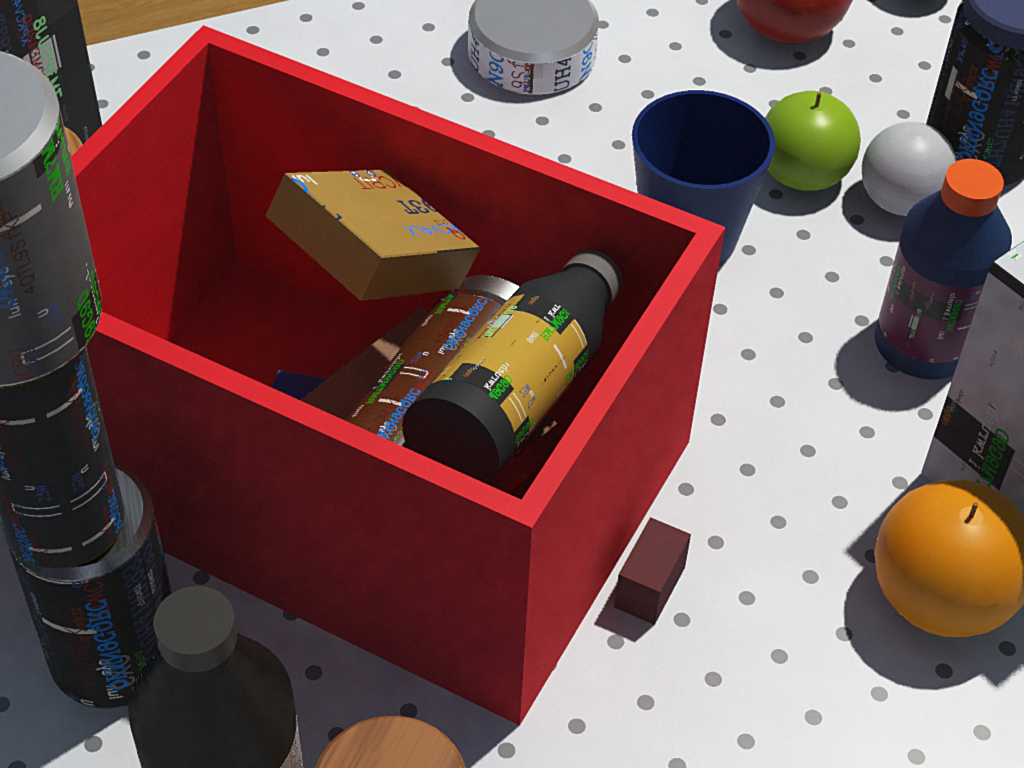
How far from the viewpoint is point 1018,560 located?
0.89 meters

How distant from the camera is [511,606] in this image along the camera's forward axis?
2.672ft

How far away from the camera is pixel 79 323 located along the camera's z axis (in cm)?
68.8

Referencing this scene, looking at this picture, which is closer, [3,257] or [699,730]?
[3,257]

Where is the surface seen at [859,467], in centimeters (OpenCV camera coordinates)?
(19.0, 4.6, 99.7)

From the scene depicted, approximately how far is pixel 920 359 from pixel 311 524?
37.7 centimetres

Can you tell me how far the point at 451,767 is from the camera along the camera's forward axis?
0.77 m

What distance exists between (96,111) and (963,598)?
22.63 inches

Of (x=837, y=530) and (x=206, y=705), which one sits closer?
(x=206, y=705)

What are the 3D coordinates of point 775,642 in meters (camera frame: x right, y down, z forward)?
(0.134, 0.131, 0.926)

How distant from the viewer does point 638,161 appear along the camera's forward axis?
1036mm

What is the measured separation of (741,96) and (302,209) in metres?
0.41

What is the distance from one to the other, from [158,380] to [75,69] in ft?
0.99

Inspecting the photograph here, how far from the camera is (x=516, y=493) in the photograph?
0.98 meters

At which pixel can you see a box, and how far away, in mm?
[371, 233], 863 mm

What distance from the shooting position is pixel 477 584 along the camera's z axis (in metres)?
0.81

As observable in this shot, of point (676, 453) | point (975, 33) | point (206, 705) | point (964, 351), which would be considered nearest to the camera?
point (206, 705)

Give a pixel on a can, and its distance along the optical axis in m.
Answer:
(533, 43), 1.161 m

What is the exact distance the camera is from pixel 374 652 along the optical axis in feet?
3.00
